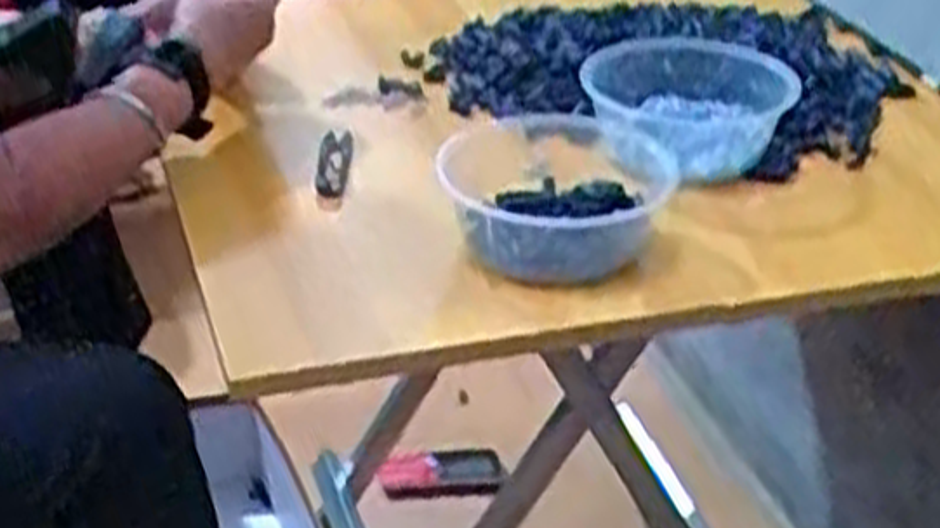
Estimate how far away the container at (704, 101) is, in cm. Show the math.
Opposite edges: (581, 87), (802, 87)
Real span ≈ 15.4 cm
Span in the image = 802 - 581 = 221 px
Focal length ≈ 1390 px
Depth = focal length * real span / span in the image = 1390 * 15.4 / 221 = 96.9 cm
